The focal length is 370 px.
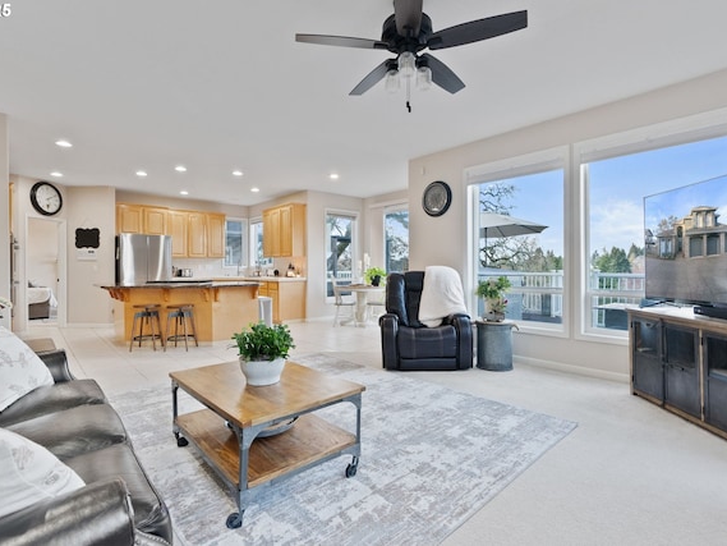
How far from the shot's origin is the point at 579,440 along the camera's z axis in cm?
239

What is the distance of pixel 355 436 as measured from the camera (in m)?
2.04

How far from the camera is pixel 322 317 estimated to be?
773cm

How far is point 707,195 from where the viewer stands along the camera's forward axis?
103 inches

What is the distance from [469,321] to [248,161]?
12.7 ft

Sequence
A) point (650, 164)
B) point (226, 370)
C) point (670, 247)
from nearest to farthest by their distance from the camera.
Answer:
point (226, 370) < point (670, 247) < point (650, 164)

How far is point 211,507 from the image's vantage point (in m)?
1.73

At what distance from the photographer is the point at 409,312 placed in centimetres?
454

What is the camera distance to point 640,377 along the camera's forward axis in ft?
10.2

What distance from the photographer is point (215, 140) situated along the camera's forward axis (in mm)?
4518

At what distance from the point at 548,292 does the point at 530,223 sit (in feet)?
2.75

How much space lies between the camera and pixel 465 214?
15.6ft

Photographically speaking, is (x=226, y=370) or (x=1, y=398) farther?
(x=226, y=370)

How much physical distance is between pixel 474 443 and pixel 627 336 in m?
2.23

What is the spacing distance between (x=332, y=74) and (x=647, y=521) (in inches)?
133

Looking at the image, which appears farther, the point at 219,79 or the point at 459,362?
the point at 459,362

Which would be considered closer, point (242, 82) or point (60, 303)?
point (242, 82)

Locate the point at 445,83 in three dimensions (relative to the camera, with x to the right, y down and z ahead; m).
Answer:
(0.57, -1.31, 2.57)

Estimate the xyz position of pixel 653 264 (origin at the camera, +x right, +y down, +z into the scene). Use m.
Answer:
(2.44, -0.08, 3.14)

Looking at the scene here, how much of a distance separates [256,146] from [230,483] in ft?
13.5

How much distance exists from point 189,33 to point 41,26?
90cm

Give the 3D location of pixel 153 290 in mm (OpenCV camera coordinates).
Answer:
(-3058, 261, 5398)

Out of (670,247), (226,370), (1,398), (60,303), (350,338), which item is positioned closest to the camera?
(1,398)
